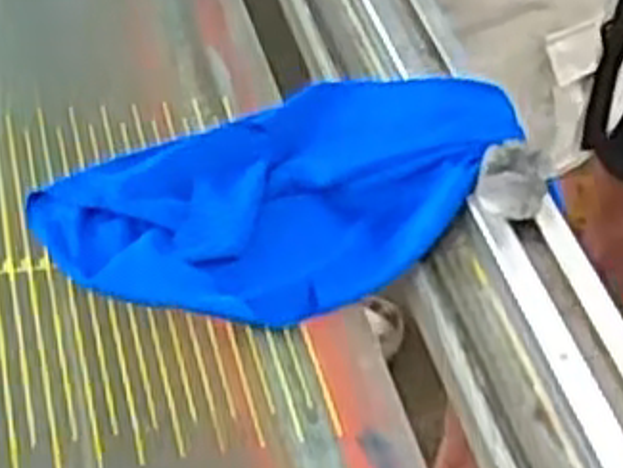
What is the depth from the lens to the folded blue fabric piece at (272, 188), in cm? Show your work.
Edges: (61, 274), (514, 107)
True size across the view ~ 27.9 cm
Apparent size = sqrt((514 - 61)**2 + (274 - 107)**2) = 483 px
Focal length ~ 1290 px
Depth = focal length * true size / apparent size = 1290 * 27.9 / 483 = 74.5 cm
